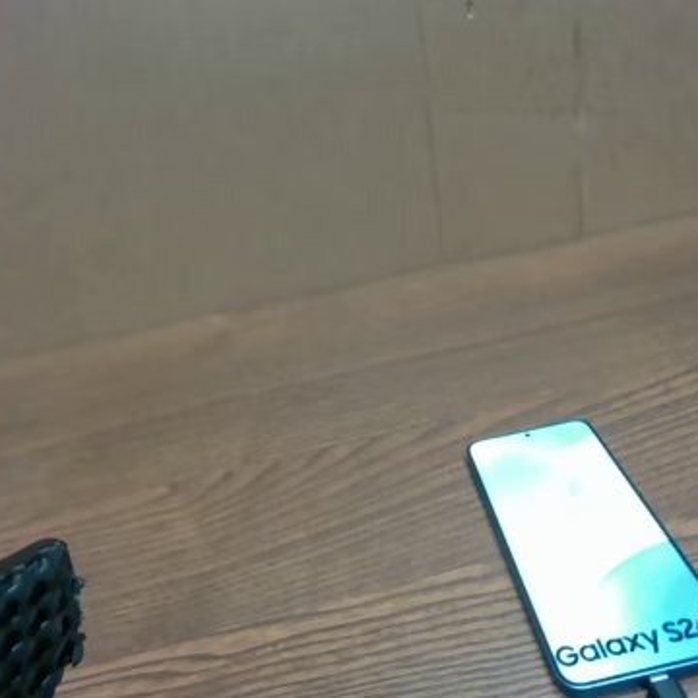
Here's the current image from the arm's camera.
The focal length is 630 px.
Robot: what's my move to the phone in my own frame, on all axes (centimetres)? -> right: 10.3 centimetres, down: 14.2 centimetres and forward: 12.8 centimetres
